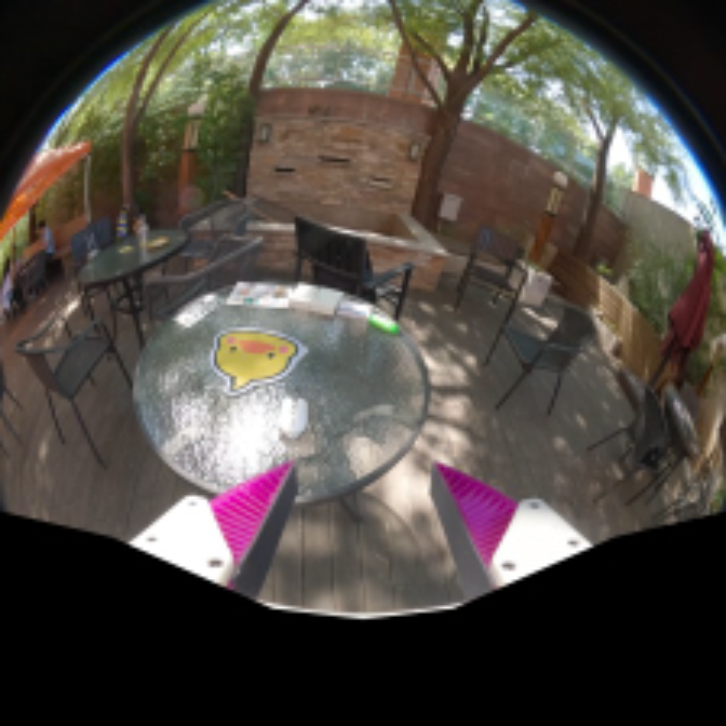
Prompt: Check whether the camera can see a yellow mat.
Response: yep

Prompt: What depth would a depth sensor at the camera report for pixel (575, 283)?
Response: 4.098 m

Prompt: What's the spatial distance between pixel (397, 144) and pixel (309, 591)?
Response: 4.913 m

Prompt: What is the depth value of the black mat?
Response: I can't tell, because I don't see any black mat.

